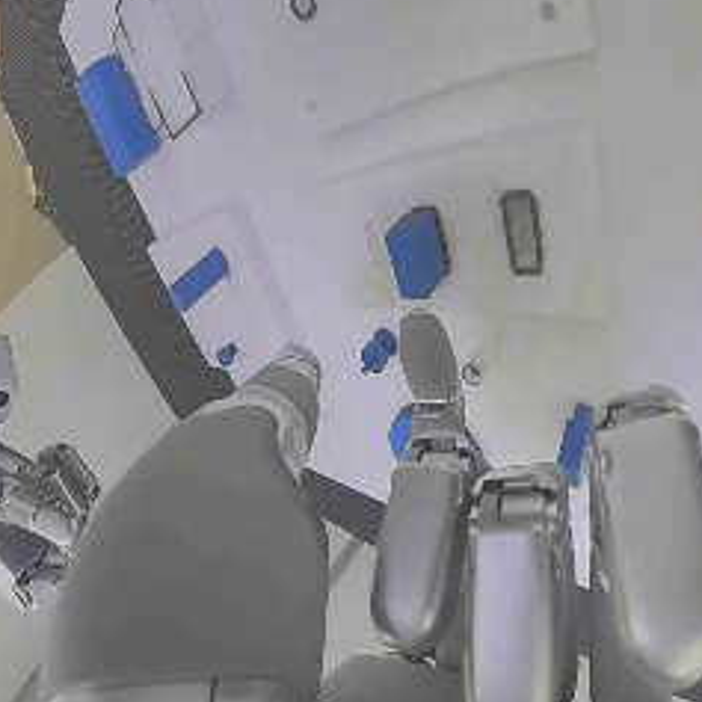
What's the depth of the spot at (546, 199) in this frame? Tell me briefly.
Looks like 11.1 centimeters.

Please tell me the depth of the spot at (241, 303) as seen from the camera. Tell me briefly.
Depth: 26.2 centimeters.

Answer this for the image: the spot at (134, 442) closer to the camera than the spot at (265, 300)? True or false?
False.

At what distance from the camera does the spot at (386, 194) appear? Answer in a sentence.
It's about 15.0 centimeters away.

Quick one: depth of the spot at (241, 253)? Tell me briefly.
23.0 centimeters from the camera.

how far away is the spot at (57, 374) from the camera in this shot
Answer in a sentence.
It's 121.0 centimeters away.

